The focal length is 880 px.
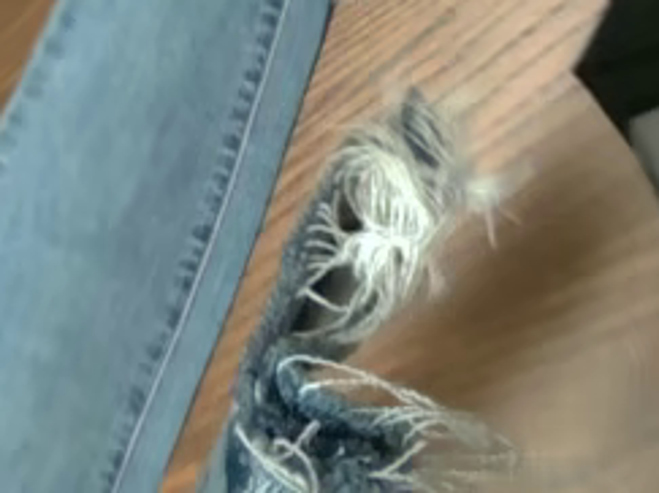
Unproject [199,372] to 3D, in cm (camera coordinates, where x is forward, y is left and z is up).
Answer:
(43.4, 6.5, -6.2)

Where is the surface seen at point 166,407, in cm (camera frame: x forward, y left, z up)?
(44.3, 8.3, -8.2)

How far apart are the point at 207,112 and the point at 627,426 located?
23.1cm

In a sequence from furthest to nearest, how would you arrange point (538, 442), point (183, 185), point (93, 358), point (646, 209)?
point (93, 358)
point (183, 185)
point (538, 442)
point (646, 209)

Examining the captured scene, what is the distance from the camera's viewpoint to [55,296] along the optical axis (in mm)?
457

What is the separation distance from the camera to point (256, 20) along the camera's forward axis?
0.401 meters

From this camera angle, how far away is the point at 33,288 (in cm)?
46.1

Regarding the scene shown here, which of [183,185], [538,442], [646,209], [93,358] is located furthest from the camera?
[93,358]

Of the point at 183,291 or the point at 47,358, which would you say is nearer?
the point at 183,291

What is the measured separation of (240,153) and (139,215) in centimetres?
6.4

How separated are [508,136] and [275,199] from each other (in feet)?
0.358

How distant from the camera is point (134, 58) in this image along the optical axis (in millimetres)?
424

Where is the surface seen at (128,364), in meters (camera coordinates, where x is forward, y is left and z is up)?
(0.448, 0.104, -0.061)

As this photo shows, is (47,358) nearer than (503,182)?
No

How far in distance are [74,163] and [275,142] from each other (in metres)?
0.112

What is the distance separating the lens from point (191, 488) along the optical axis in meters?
0.443

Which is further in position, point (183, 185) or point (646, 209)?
point (183, 185)

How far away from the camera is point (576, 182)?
36.4 centimetres

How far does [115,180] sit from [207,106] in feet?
0.208

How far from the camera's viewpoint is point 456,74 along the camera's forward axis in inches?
14.75

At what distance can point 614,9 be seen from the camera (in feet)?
1.138

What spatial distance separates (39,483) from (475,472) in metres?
0.242

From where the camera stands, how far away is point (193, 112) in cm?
41.7
